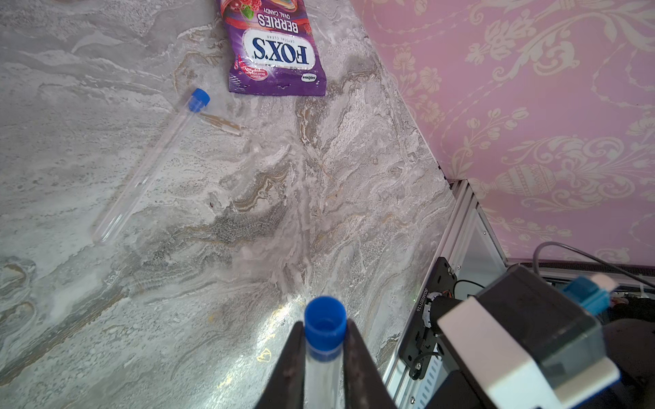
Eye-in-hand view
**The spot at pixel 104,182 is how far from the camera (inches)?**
Somewhere near 7.8 inches.

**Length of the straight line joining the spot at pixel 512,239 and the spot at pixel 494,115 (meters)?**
Roughly 0.342 meters in a straight line.

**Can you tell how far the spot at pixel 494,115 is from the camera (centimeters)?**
Somewhere near 45.2 centimeters.

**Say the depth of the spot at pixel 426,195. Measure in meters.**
Estimated at 0.464 meters.

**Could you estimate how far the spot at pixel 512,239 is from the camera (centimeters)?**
About 60.9 centimeters.

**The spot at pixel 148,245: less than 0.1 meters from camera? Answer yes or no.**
No.

